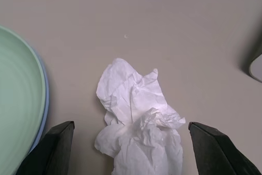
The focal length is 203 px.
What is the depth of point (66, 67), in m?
0.20
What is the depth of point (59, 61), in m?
0.21
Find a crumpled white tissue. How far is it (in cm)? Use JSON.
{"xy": [139, 141], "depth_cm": 13.7}
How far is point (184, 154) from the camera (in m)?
0.16
